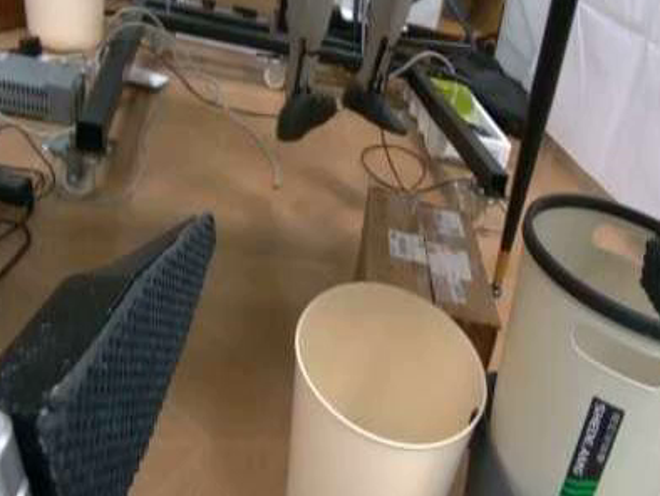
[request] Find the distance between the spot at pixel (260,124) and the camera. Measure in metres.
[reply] 1.668
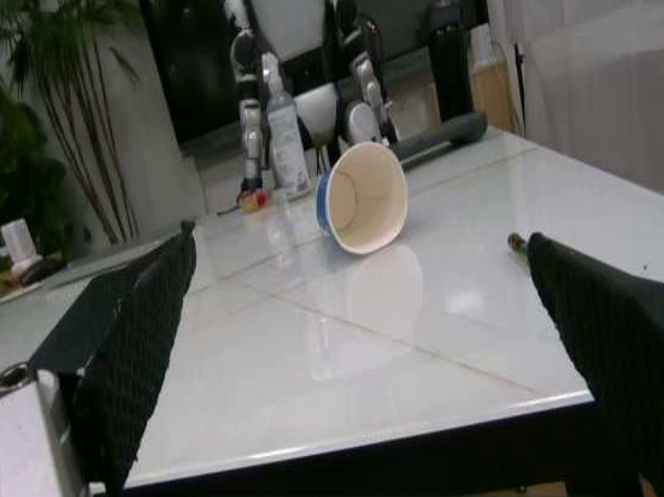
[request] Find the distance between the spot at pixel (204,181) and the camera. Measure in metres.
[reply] 2.704
